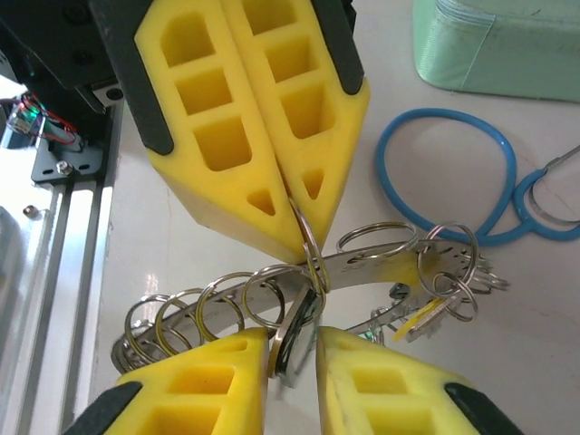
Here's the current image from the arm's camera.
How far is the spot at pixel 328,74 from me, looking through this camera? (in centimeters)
7.8 cm from the camera.
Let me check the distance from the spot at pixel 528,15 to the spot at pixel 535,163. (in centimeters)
They're about 13.6 cm apart.
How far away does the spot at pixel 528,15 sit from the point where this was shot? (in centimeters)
I'd say 32.5 cm.
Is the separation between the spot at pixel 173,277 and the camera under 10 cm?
nope
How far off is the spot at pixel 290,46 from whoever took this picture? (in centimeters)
Looks like 7.8 cm.
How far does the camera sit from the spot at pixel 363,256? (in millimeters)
The spot at pixel 363,256 sits about 130 mm away.
